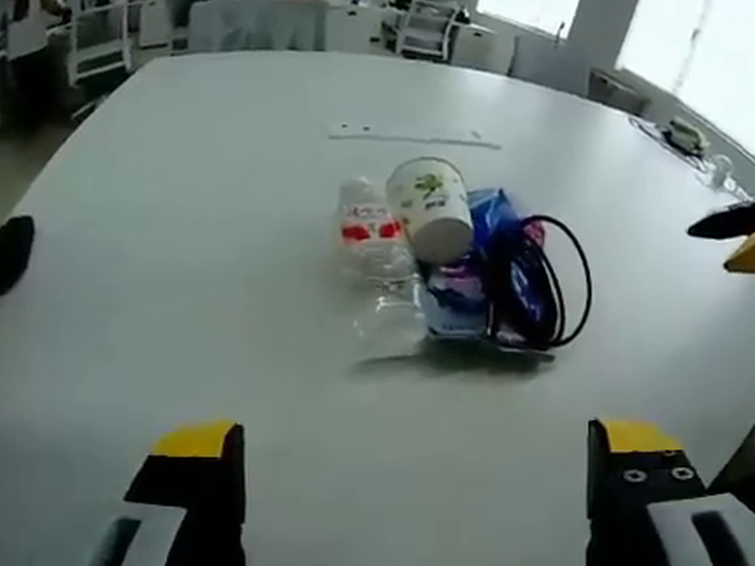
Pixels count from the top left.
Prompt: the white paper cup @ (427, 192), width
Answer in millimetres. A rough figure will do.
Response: 56

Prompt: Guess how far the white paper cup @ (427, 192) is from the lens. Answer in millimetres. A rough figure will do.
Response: 298

